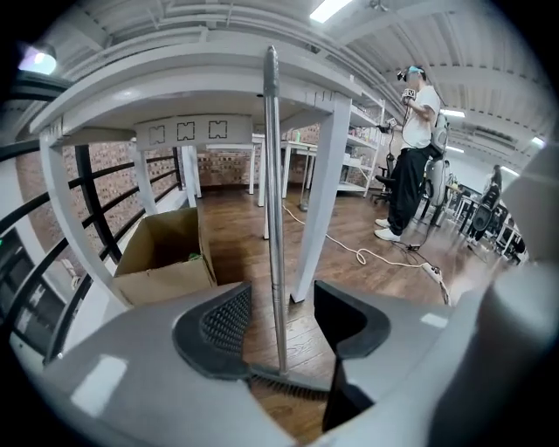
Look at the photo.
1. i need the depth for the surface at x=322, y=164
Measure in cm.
Somewhere near 28.7 centimetres.
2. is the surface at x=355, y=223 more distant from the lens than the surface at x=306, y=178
No
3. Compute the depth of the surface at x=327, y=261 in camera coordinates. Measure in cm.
It's roughly 76.3 centimetres from the lens.
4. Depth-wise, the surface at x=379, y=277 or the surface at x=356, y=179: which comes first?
The surface at x=379, y=277.
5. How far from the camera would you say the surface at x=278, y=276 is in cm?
Its depth is about 15.9 centimetres.
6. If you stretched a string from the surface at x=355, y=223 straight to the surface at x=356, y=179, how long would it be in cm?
approx 220.5 centimetres
